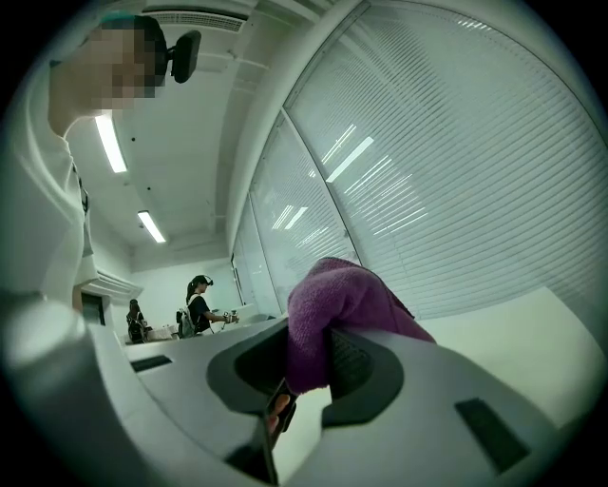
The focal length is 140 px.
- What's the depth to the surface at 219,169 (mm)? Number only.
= 2317
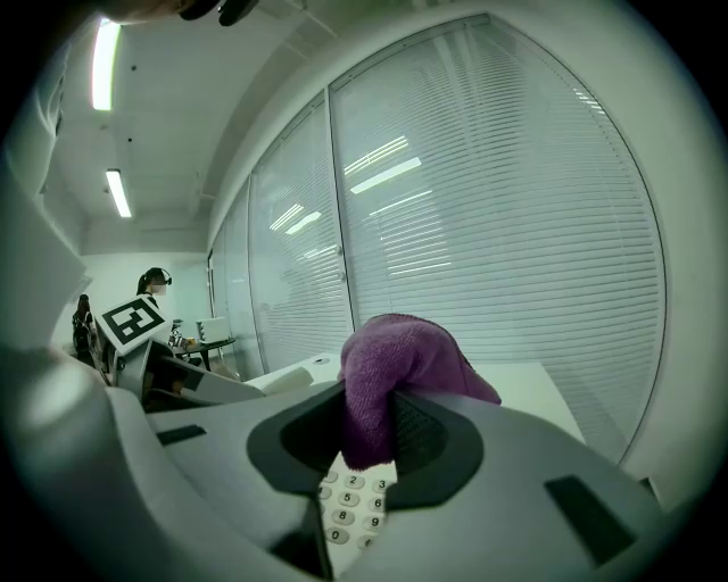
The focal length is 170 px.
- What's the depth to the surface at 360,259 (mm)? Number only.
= 659
